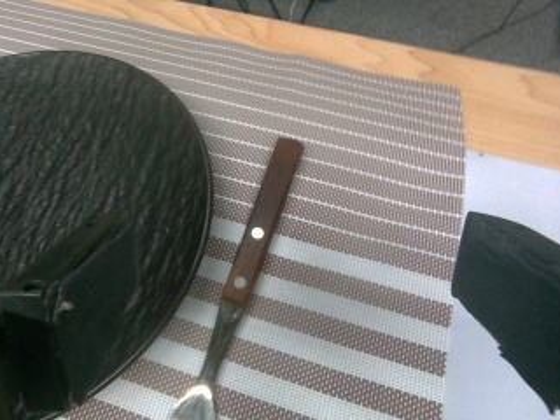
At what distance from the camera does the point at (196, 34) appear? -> Approx. 29.2 cm
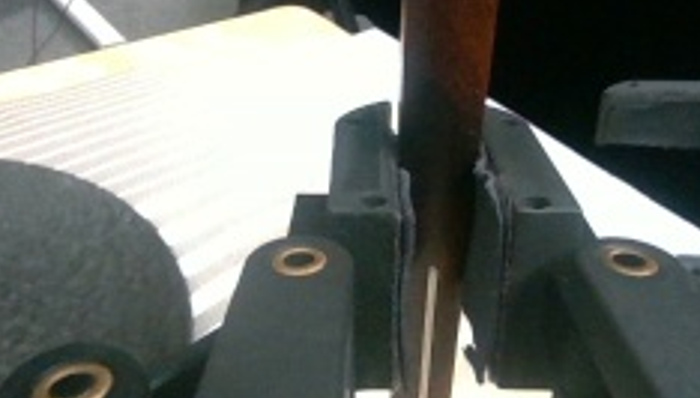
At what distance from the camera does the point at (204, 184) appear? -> Approx. 39.8 cm
